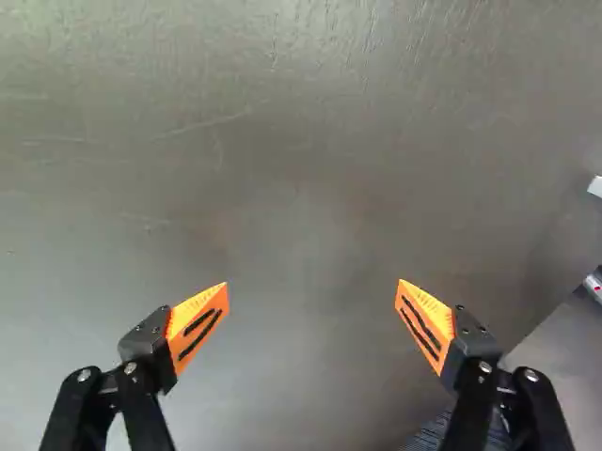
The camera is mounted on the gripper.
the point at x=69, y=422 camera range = 8 cm.
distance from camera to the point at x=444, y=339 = 12 cm.
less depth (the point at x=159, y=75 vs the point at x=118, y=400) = The point at x=118, y=400.
